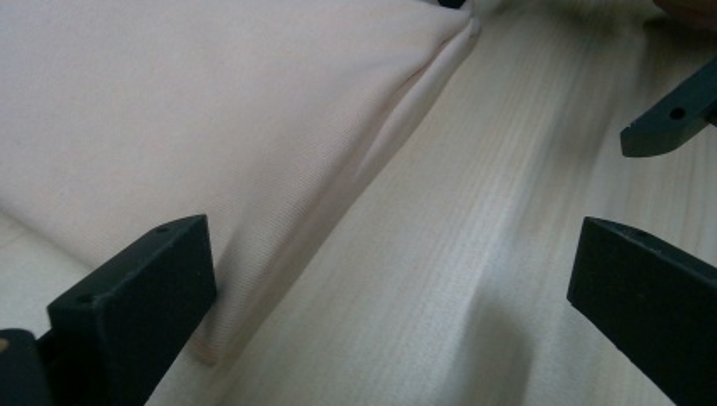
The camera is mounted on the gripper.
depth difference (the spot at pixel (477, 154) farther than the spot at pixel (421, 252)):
0.020 meters.
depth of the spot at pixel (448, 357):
0.101 meters.
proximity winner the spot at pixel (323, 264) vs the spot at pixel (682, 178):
The spot at pixel (323, 264).
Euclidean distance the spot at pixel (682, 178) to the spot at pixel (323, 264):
0.143 meters.
